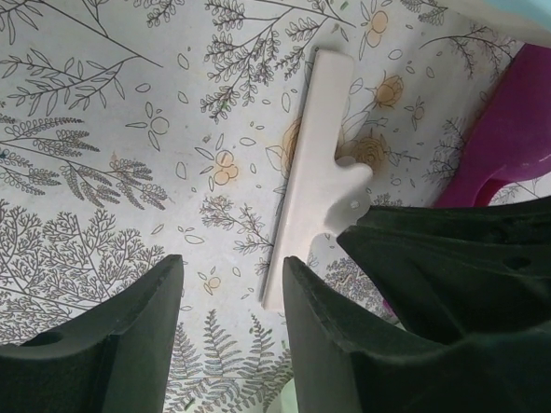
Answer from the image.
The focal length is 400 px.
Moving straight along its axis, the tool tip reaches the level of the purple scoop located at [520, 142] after 4.2 in.
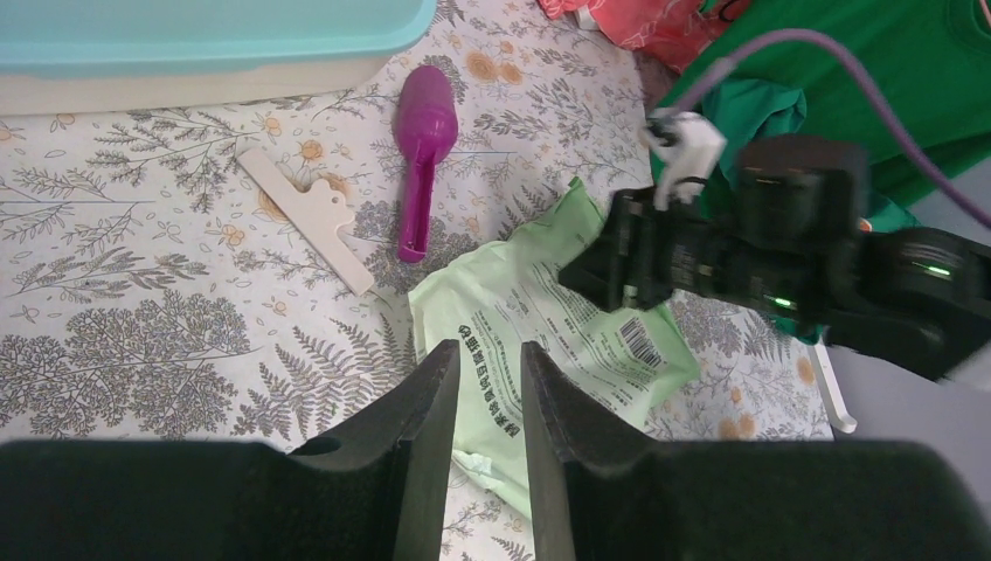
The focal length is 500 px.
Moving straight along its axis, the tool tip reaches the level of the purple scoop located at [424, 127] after 13.1 in.
